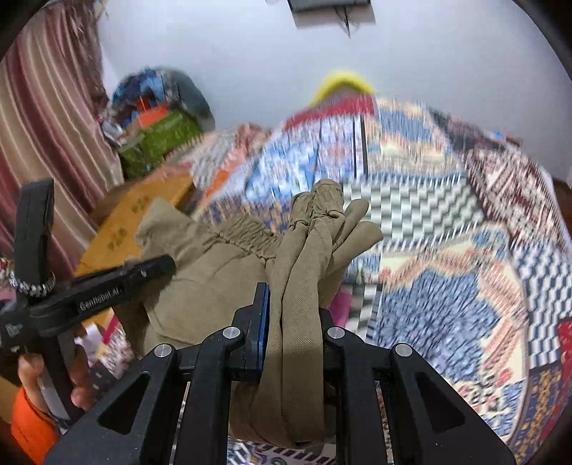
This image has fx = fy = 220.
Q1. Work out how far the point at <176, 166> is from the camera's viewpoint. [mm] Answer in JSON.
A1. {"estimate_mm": 730}

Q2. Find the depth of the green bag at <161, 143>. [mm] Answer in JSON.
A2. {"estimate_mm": 1069}

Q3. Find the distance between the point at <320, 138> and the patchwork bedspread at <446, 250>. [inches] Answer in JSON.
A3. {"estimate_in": 12.0}

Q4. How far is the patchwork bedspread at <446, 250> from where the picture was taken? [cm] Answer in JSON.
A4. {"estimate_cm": 19.0}

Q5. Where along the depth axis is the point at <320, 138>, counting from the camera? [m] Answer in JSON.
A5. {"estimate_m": 0.392}

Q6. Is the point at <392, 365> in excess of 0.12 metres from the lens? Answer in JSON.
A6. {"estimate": false}

